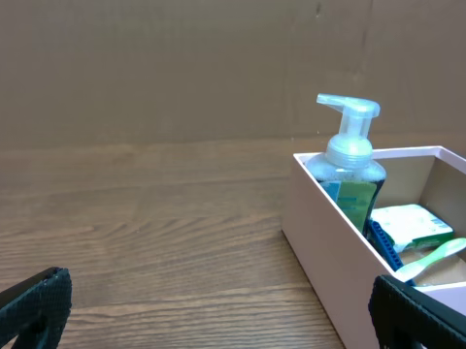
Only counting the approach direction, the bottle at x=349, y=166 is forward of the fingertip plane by 20.5 centimetres.
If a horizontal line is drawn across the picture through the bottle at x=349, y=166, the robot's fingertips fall below it.
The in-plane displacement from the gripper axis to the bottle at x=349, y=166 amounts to 12.6 centimetres to the right and 5.3 centimetres down.
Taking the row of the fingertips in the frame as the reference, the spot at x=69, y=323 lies below it.
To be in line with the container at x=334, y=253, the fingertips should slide 9.6 centimetres to the right.
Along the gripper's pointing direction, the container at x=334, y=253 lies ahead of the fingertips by 13.6 centimetres.
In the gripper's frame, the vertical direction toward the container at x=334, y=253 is down.
